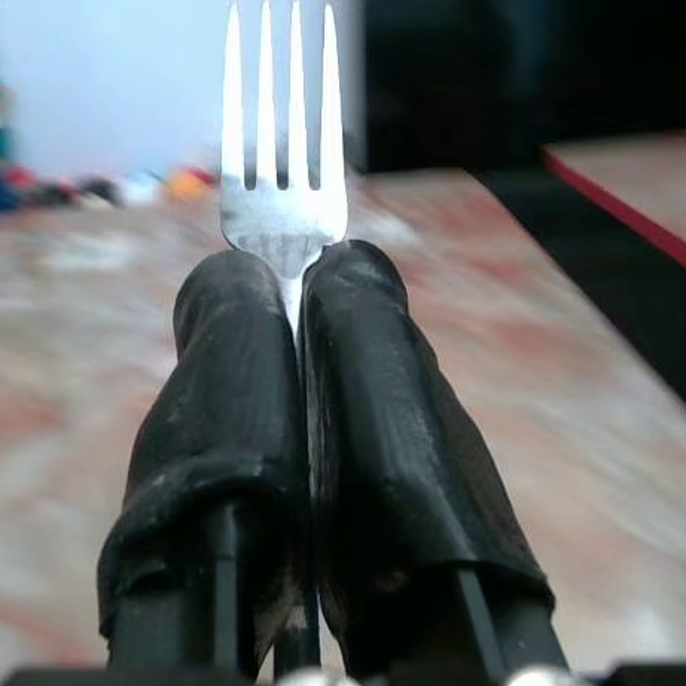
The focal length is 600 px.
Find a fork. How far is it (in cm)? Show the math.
Pixel: (286, 223)
Edges: (222, 168), (343, 168)
Size in the image = 343 − 222 = 121 px
True size ≈ 2.2 cm
Distance from the camera = focal length × true size ÷ size in the image = 600 × 2.2 ÷ 121 = 10.9 cm
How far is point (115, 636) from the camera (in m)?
0.066
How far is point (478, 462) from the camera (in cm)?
7.1
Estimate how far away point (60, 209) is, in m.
0.892
